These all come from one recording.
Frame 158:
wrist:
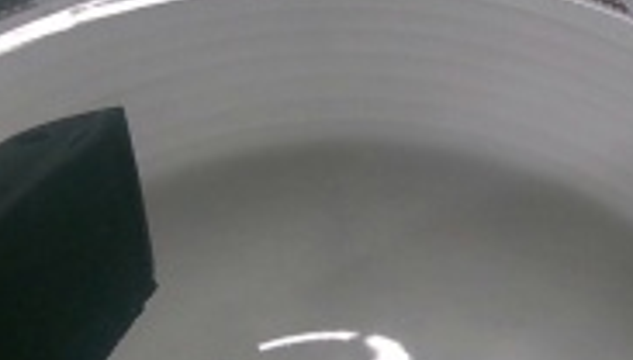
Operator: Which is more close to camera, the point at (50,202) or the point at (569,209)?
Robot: the point at (50,202)
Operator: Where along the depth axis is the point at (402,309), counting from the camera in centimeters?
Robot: 13.1 cm
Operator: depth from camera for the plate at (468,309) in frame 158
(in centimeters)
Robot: 12.9 cm
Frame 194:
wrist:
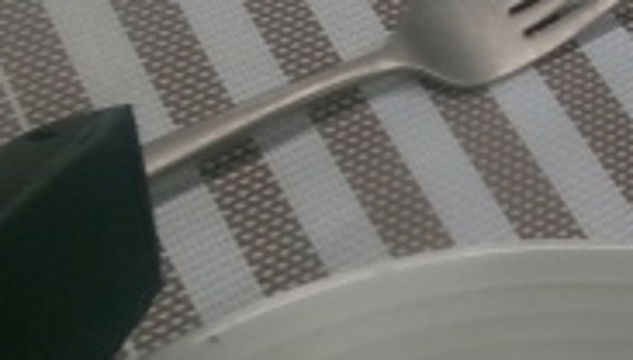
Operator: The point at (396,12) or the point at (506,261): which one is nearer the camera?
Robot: the point at (506,261)
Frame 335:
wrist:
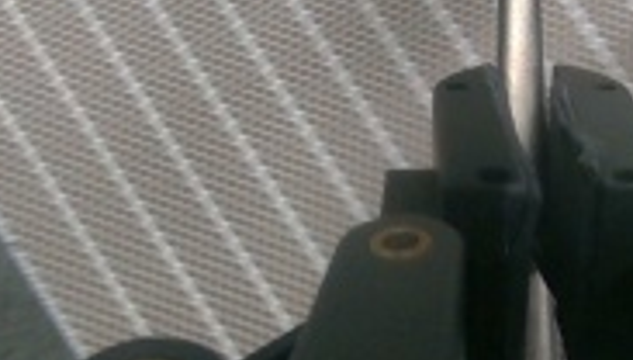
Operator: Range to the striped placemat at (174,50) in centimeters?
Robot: 16.9 cm
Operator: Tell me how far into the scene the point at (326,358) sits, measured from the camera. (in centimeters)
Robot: 6.4 cm
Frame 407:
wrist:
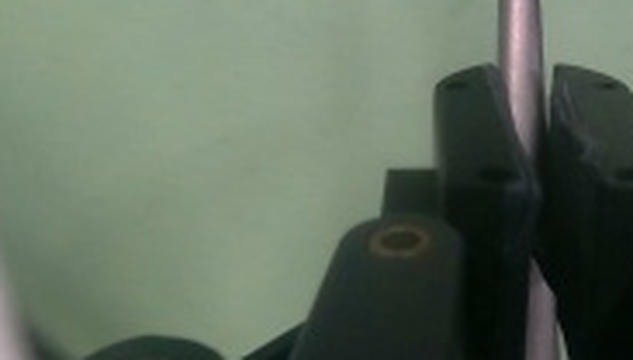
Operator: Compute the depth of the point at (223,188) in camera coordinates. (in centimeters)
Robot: 12.9 cm
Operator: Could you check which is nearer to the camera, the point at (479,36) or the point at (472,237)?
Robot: the point at (472,237)
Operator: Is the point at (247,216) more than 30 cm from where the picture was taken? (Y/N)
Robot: N
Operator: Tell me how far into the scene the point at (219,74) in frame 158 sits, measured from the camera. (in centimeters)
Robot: 12.7 cm
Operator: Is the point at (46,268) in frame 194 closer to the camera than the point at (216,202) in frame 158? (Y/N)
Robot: Y
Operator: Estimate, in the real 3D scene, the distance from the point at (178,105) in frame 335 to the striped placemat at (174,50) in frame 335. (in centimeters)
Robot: 1.2 cm
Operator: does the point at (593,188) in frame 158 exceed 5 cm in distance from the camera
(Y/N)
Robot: Y
